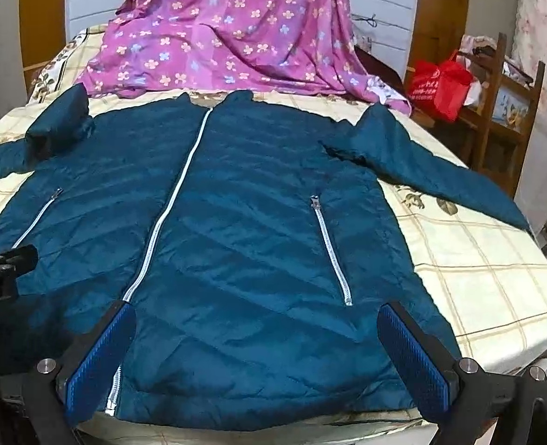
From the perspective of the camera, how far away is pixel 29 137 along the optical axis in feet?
1.13

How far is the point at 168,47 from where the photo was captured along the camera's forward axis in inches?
32.68

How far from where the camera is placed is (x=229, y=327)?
7.36 inches

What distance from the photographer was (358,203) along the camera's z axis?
355 mm

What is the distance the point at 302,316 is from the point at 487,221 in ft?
1.41

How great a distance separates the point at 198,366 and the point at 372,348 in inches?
4.80

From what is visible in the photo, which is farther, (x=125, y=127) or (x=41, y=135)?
(x=125, y=127)

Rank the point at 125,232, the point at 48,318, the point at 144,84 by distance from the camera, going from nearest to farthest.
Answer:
1. the point at 48,318
2. the point at 125,232
3. the point at 144,84

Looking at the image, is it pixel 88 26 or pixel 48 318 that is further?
pixel 88 26

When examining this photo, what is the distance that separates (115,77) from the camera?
0.77 m

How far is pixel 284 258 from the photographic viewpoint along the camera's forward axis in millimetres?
267

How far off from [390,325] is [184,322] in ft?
0.46

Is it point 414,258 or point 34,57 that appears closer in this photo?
point 414,258

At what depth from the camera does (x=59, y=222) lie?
0.27 m

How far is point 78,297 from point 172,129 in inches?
15.44

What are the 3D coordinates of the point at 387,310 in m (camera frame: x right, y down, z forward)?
(0.045, 0.034, 0.103)

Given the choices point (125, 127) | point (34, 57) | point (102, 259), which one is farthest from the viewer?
point (34, 57)

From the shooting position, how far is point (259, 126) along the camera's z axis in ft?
1.76

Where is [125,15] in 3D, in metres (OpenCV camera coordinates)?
(-0.591, -0.863, 0.841)

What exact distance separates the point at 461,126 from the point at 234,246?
1.28 metres

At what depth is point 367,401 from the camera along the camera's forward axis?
0.16 meters

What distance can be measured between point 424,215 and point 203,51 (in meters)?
0.96

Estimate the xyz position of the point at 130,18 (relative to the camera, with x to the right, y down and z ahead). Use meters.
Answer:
(-0.549, -0.816, 0.827)
